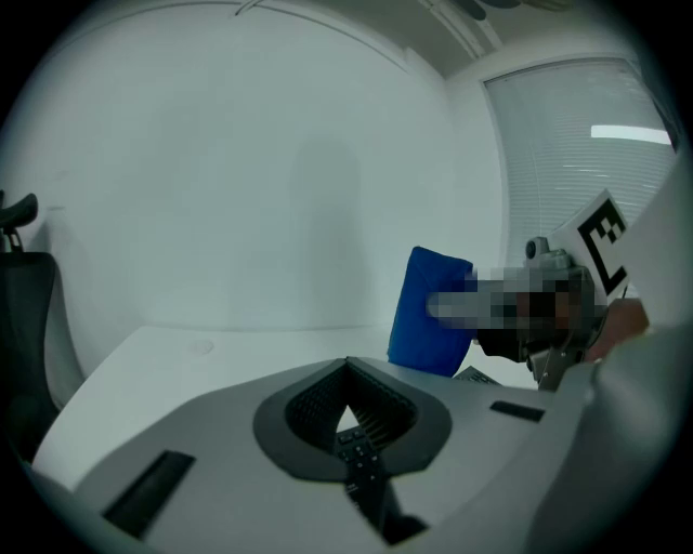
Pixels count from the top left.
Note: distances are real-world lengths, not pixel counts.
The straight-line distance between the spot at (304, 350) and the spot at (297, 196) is 16.0 in.
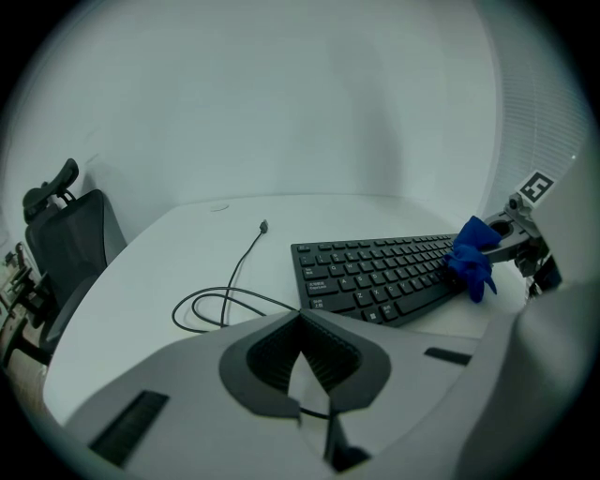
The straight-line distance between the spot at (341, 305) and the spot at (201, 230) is 13.4 in.
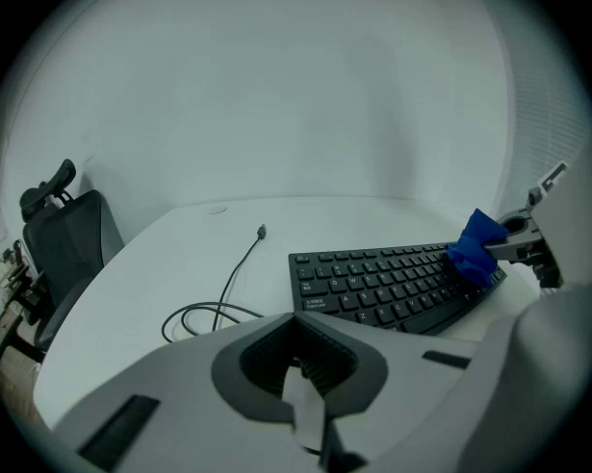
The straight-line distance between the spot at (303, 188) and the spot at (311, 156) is 4.1 in.
